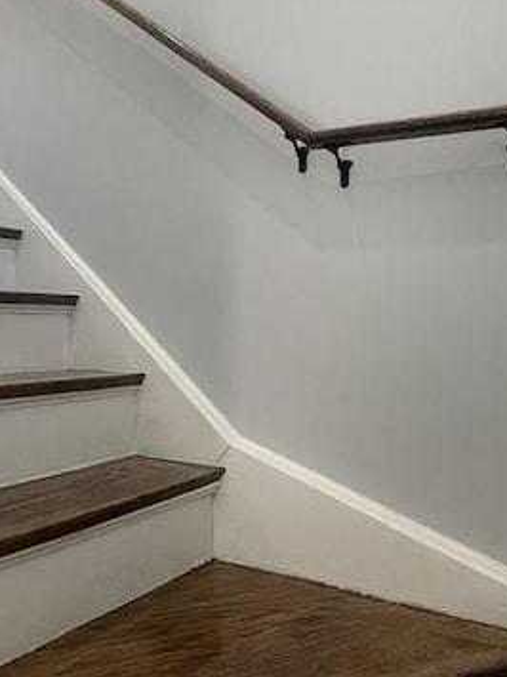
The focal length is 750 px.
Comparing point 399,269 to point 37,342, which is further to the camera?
point 37,342

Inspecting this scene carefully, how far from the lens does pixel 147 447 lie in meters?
1.67

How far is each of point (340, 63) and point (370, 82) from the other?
8cm

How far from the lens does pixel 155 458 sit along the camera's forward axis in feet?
5.39

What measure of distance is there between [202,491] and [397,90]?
0.86 metres

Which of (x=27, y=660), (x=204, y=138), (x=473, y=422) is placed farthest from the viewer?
(x=204, y=138)

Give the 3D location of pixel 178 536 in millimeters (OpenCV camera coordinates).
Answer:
(-144, 368, 1458)

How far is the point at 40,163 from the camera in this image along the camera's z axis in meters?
1.95

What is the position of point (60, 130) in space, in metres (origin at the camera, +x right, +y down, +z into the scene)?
(-0.51, -0.55, 1.91)

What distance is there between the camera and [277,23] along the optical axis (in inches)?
60.2

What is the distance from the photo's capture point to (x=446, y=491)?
52.8 inches

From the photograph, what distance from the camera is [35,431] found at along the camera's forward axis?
143 cm

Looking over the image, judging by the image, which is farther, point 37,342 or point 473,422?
point 37,342

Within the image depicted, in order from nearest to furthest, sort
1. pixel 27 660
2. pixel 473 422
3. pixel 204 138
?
pixel 27 660 → pixel 473 422 → pixel 204 138

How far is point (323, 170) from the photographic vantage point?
1474 millimetres

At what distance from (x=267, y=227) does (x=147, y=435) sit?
53 cm

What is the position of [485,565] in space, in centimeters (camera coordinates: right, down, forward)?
(38, 37, 130)

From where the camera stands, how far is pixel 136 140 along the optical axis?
1.76 meters

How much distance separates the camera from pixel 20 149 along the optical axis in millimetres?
2001

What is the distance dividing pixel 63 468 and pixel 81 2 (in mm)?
1189

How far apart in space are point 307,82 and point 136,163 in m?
0.49

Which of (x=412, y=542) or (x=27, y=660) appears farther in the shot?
(x=412, y=542)

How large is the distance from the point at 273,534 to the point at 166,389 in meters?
0.38
